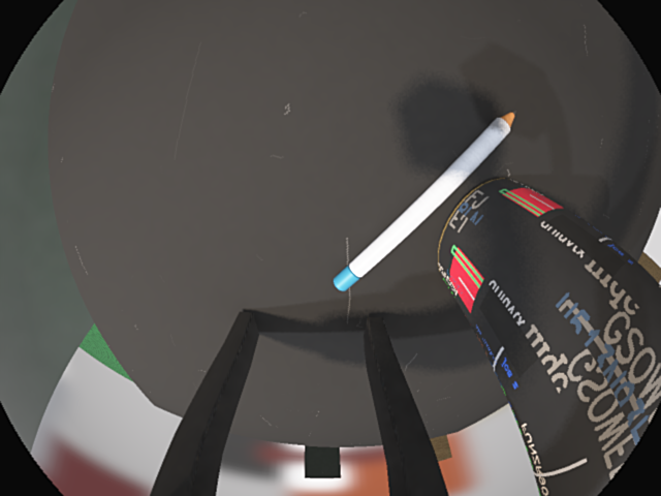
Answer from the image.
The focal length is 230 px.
Input: Depth check: which is nearer the camera, the pen seen at (x=426, y=202) or the can seen at (x=532, y=324)?
1) the can 2) the pen
Output: 1
Input: What's the distance to the point at (x=232, y=147) from the camera position?
1) 75 mm 2) 36 mm
Output: 1
Input: Is the point at (x=467, y=370) at less than 400 mm from the camera?
1) Yes 2) No
Output: 1
Input: From the camera's point of view, is the point at (x=441, y=190) or the point at (x=421, y=332) farther away?
1) the point at (x=441, y=190) 2) the point at (x=421, y=332)
Output: 2
